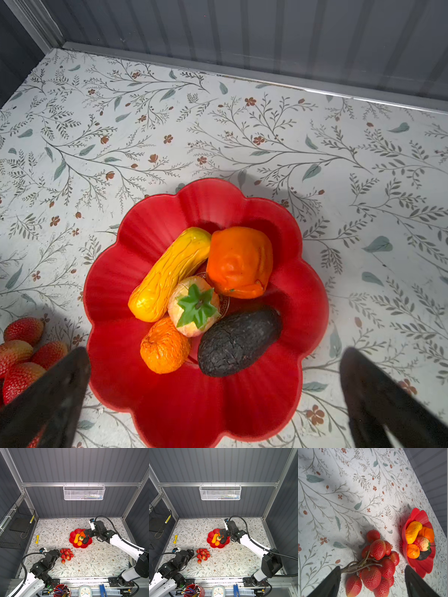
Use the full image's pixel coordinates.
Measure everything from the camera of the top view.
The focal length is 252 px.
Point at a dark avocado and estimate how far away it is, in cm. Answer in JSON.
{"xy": [238, 340], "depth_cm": 23.4}
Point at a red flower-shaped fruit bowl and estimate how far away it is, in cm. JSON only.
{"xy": [219, 407], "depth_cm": 23.4}
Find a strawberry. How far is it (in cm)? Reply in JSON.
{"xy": [194, 306], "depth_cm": 23.3}
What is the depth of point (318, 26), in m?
0.362
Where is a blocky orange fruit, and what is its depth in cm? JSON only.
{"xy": [238, 262], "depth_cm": 24.3}
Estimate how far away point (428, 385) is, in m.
0.238
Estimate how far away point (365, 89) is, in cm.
39.4
